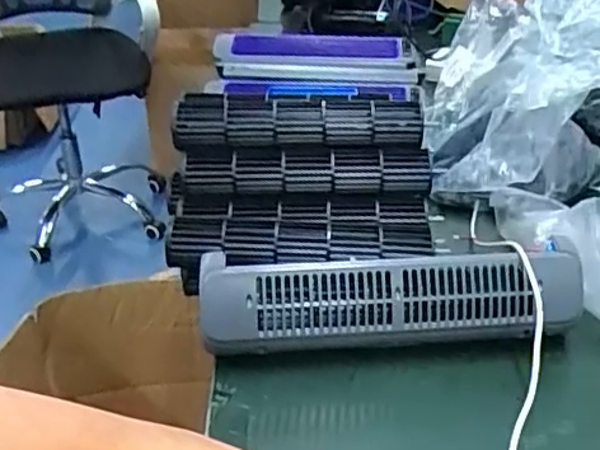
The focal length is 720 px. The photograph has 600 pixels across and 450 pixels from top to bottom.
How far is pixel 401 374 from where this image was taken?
552 millimetres

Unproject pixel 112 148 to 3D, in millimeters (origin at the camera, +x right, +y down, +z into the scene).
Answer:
(-477, -196, 1844)

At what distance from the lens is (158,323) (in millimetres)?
976

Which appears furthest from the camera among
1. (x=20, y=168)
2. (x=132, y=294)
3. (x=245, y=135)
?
(x=20, y=168)

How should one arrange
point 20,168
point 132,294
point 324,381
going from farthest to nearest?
1. point 20,168
2. point 132,294
3. point 324,381

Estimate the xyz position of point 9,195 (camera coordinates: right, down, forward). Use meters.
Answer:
(-0.738, -0.076, 1.849)

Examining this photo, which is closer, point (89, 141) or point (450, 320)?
point (450, 320)

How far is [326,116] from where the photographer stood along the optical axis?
2.073ft

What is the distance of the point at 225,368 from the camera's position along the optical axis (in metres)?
0.557

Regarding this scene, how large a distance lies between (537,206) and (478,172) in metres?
0.066

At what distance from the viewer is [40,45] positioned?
1761mm

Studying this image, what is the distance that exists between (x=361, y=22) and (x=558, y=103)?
0.536 m

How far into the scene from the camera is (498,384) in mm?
532

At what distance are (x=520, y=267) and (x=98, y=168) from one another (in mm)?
1459

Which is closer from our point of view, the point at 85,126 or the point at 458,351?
the point at 458,351

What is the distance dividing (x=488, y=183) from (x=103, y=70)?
3.872ft

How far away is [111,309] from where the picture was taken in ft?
3.236

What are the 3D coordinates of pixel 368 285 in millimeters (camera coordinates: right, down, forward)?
(52, 47, 551)

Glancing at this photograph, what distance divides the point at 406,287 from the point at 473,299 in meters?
0.054

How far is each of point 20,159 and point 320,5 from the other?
1049 millimetres

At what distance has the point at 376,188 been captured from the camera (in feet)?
2.053

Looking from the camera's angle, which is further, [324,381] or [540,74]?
[540,74]

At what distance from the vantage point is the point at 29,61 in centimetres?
170.2
